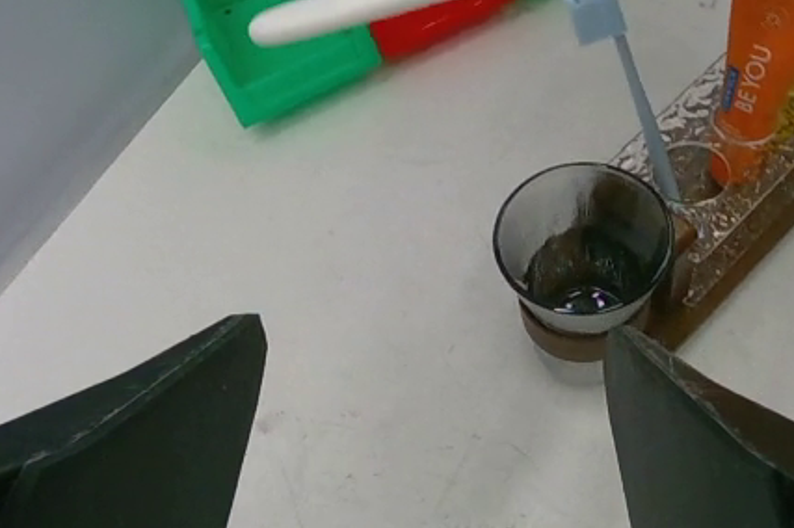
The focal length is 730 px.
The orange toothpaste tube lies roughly 0.27m from the fingertips.
